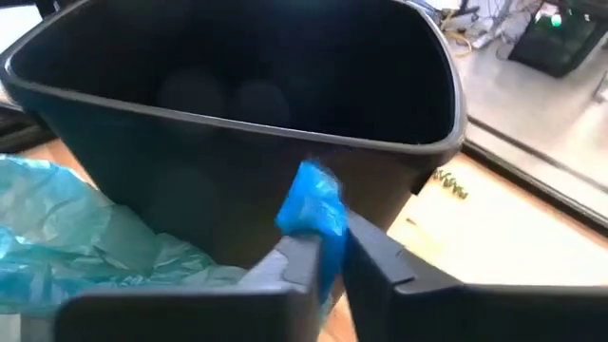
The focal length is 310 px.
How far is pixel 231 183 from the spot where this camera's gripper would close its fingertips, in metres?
0.063

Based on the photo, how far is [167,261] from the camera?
19.2cm

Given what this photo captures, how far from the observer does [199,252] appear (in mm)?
208

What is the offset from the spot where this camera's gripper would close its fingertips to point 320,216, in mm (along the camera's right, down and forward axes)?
(-6, -6, -24)

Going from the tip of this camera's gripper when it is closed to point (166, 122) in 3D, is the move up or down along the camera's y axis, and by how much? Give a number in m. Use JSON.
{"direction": "up", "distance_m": 0.039}

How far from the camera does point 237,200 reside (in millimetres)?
161

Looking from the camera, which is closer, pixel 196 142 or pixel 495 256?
pixel 196 142

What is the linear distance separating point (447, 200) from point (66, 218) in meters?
0.478

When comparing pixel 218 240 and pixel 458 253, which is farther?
pixel 458 253

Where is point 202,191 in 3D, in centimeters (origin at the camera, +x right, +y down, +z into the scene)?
(-5.2, 1.0, 15.9)

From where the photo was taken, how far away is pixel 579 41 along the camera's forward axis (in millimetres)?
2452

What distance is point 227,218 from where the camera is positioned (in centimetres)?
17.7

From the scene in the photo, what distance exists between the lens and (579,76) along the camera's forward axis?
2.704 m

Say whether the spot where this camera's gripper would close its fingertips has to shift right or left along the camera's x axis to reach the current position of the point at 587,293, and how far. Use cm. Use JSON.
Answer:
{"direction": "right", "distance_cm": 2.1}

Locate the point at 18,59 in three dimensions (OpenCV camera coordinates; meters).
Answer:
(-0.133, -0.052, 0.142)

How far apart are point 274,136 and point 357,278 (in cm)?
6.3

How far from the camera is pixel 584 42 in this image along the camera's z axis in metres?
2.437

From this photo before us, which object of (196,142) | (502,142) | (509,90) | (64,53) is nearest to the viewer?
(196,142)

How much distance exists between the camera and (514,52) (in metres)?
2.774

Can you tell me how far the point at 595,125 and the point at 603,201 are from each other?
0.845 meters

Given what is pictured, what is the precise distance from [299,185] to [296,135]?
1.27 inches

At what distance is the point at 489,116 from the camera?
7.105 ft

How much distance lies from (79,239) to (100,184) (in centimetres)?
3.2

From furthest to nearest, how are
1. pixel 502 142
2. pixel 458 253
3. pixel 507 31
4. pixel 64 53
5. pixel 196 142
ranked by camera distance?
pixel 507 31
pixel 502 142
pixel 458 253
pixel 64 53
pixel 196 142

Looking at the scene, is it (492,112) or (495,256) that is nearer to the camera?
(495,256)

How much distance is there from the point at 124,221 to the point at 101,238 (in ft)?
0.056

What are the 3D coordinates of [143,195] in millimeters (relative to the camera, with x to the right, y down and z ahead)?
(-92, 13, 175)
